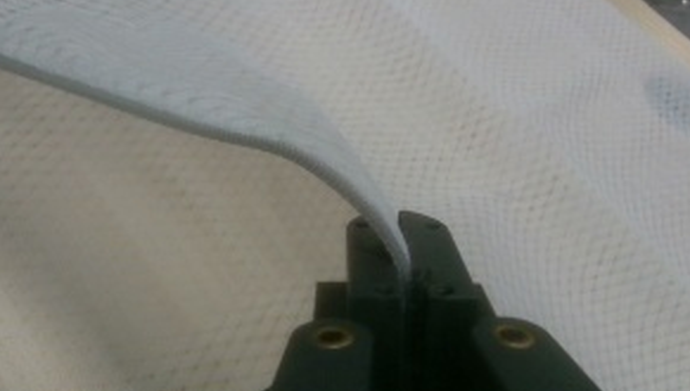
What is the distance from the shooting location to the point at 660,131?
310 millimetres

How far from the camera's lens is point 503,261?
0.754ft

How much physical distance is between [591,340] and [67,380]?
20.4 centimetres

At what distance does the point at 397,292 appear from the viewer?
8.0cm

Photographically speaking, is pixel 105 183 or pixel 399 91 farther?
pixel 399 91

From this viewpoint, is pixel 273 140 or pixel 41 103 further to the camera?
pixel 41 103

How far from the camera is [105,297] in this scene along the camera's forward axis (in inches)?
6.93

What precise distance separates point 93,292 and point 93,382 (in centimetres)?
3.1

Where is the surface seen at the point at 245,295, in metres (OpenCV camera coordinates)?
(-0.037, 0.037, 0.190)

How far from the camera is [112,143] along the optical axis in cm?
20.8

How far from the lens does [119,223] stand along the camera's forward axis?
0.191 metres

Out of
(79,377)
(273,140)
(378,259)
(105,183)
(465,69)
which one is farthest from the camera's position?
(465,69)

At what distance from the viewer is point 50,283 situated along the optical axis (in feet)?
0.569

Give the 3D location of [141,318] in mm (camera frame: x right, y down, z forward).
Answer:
(-70, 43, 175)

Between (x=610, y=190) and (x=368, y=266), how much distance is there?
0.750 feet

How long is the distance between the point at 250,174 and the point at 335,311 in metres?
0.142

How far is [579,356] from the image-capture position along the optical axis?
0.703 ft

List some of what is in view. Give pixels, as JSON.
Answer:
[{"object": "grey-trimmed mesh bag", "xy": [141, 65]}]
